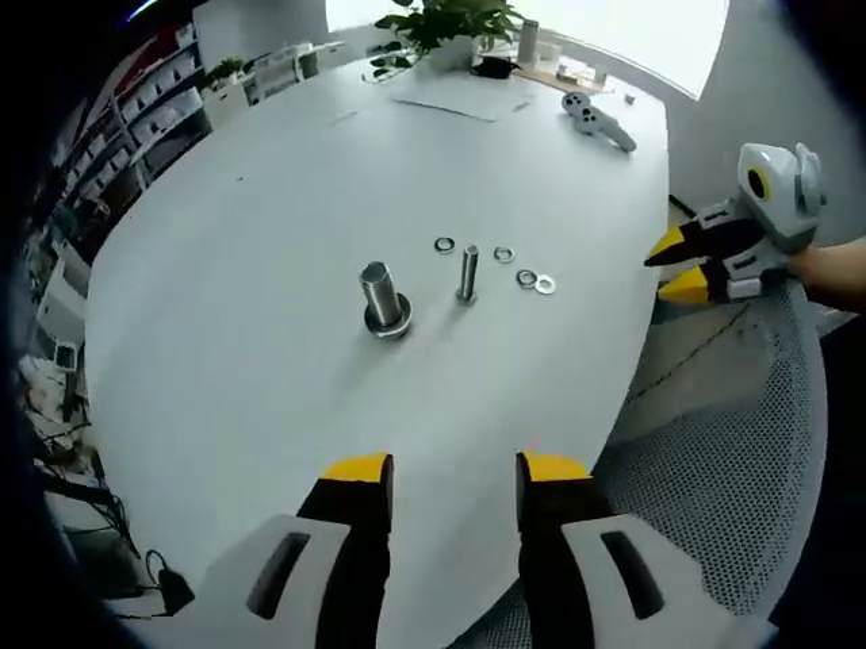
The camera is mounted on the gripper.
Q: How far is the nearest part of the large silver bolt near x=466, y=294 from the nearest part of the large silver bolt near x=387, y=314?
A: 0.04 m.
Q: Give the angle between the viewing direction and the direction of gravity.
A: 26 degrees.
